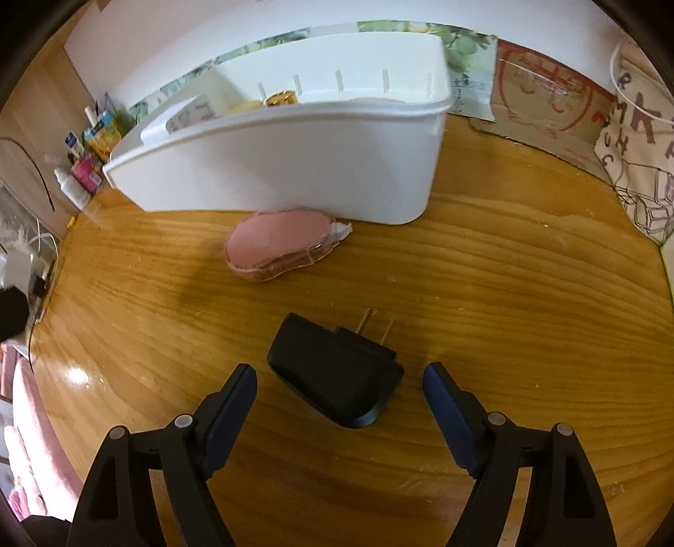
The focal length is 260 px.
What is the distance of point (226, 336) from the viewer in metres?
0.15

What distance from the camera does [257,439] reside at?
4.66 inches

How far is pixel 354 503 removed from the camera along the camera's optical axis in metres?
0.10

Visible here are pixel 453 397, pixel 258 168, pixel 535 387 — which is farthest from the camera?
pixel 258 168

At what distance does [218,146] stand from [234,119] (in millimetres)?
26

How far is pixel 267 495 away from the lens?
10.4 centimetres

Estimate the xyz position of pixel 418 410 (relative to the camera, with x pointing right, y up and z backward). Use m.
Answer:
(0.037, -0.054, -0.114)

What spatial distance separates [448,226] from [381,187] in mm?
57

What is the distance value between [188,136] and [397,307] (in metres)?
0.16

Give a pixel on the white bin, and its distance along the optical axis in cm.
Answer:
(295, 168), 12.6 cm

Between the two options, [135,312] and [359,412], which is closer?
[359,412]

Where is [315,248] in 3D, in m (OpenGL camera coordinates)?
(-0.015, 0.028, -0.146)

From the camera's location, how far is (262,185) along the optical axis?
146 mm

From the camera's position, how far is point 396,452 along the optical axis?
107 millimetres

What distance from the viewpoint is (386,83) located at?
0.23 metres

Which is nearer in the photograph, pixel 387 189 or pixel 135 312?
pixel 387 189

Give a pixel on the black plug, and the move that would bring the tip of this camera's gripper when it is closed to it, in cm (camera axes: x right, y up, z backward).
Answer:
(335,376), offset (-0.4, 0.4, 2.7)

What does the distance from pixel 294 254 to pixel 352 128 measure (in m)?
0.08

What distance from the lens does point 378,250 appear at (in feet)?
0.50
